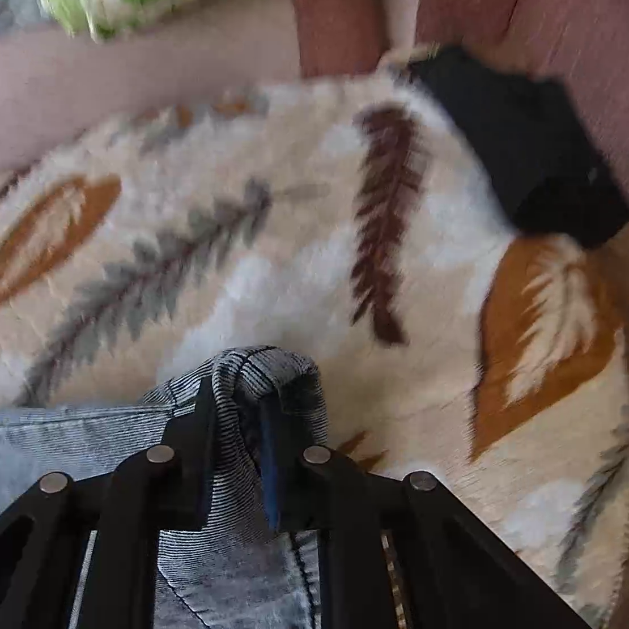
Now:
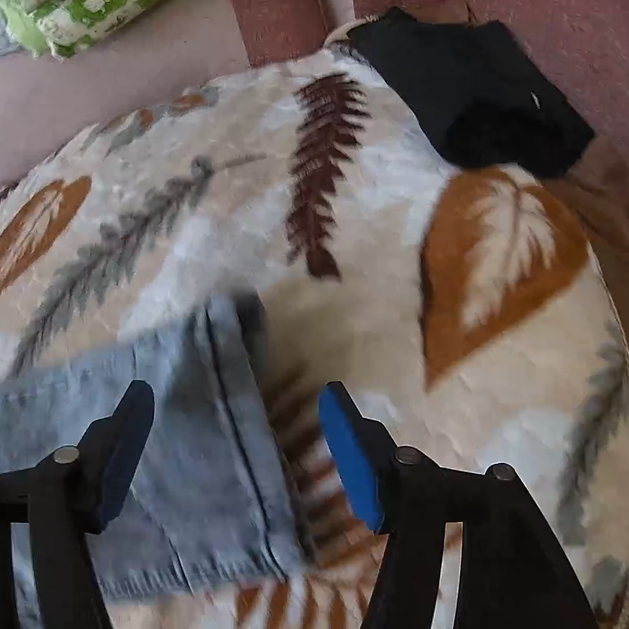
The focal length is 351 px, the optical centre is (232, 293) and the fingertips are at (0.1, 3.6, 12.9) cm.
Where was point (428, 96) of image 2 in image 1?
[506, 154]
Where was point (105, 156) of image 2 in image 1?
[138, 157]
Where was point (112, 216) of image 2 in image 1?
[148, 232]
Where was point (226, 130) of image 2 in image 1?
[283, 152]
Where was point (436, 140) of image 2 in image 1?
[509, 205]
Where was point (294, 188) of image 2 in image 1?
[359, 235]
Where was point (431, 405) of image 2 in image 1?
[472, 473]
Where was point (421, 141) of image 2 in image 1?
[481, 197]
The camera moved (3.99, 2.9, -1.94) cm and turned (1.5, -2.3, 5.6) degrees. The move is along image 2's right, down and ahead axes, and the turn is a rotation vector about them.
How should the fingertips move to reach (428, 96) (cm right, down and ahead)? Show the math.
Match in image 1: (506, 154)
Lens distortion: too large to triangulate
Depth by eye ≈ 18.2 cm
Right of the camera ≈ 13.3 cm
Down from the camera ≈ -13.4 cm
From the fingertips = (right, down, depth) − fingertips = (13.3, -13.4, 18.2) − (0.1, 3.6, 12.9) = (13.2, -17.0, 5.3) cm
Between the fingers? no
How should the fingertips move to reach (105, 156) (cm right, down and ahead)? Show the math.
Match in image 1: (138, 157)
Lens distortion: too large to triangulate
Depth by eye ≈ 29.5 cm
Right of the camera ≈ -11.9 cm
Down from the camera ≈ -12.8 cm
From the fingertips = (right, down, depth) − fingertips = (-11.9, -12.8, 29.5) − (0.1, 3.6, 12.9) = (-12.0, -16.4, 16.6) cm
Between the fingers? no
